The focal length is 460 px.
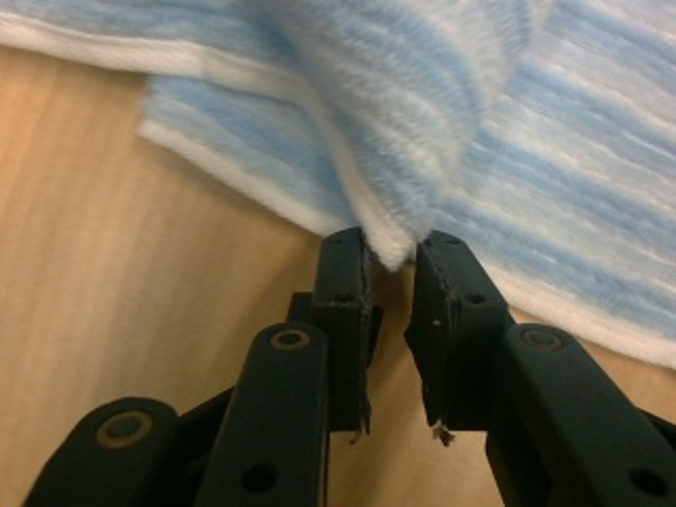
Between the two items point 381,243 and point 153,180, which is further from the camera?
point 153,180

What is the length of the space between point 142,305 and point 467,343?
0.093 meters

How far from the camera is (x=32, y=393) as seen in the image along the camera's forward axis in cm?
13.1

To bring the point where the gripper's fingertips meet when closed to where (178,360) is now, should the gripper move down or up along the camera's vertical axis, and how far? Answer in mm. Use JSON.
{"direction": "down", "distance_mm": 23}

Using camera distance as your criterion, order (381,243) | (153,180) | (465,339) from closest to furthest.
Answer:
(465,339) → (381,243) → (153,180)

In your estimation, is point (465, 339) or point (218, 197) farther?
point (218, 197)

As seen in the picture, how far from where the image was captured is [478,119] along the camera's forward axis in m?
0.105

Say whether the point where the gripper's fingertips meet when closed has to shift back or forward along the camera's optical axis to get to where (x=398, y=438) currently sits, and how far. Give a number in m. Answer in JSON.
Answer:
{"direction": "forward", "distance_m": 0.026}

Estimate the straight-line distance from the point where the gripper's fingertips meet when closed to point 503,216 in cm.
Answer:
3.7

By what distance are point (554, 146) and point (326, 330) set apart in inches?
3.55

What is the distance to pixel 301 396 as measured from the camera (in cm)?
6.2

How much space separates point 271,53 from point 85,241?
2.88 inches

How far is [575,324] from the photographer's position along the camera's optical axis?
0.438ft

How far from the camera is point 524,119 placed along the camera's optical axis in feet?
0.382

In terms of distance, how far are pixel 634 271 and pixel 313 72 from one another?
0.106 metres

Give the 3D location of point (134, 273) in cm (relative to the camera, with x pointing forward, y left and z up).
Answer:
(12.9, 5.7, -0.6)

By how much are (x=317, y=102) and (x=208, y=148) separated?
0.039 m

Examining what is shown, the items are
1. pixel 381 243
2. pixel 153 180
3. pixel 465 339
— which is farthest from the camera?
pixel 153 180

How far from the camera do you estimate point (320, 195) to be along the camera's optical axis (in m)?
0.110

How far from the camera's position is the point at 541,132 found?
126 mm

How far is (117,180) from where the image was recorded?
0.414 feet

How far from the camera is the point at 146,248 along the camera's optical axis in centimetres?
12.8

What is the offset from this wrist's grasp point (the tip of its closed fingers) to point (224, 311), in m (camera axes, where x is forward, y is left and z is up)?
(0.018, 0.044, -0.009)

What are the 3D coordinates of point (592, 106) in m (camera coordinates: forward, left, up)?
(0.126, -0.071, 0.041)

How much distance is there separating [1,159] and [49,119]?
0.017 meters

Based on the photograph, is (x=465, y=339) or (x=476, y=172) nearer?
(x=465, y=339)

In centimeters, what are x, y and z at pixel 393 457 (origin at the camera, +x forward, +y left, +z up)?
(14.0, -1.7, -6.2)
